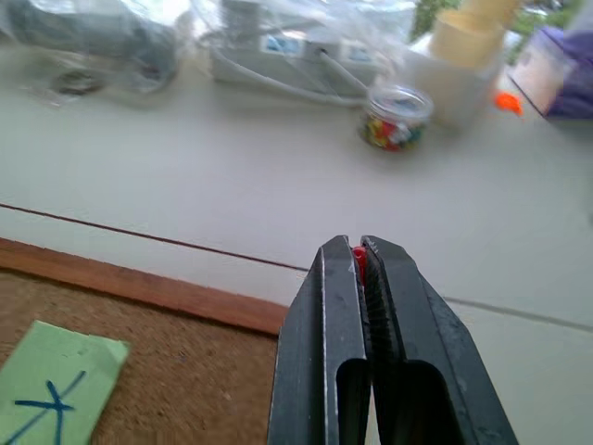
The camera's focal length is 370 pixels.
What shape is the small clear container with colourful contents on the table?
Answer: It is a short, round cylinder.
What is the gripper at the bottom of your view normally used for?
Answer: It is normally used for grasping and holding objects.
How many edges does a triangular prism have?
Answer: Nine edges
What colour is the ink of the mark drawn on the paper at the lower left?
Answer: The ink is blue.
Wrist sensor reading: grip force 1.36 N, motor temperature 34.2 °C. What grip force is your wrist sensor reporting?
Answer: The reported grip force is 1.36 N.
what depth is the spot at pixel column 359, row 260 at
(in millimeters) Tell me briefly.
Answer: 85 mm.
